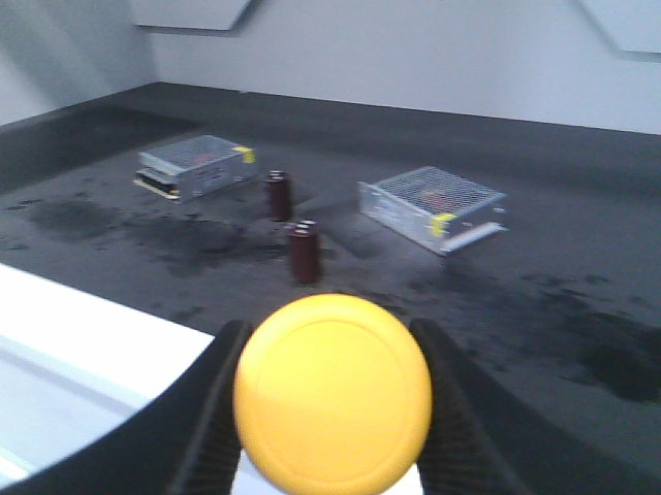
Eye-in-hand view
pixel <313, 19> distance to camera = 1012 mm.
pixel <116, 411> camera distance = 364 mm.
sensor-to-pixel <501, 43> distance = 891 mm.
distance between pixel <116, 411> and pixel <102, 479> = 342 mm.
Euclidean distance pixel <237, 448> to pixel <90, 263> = 459 mm.
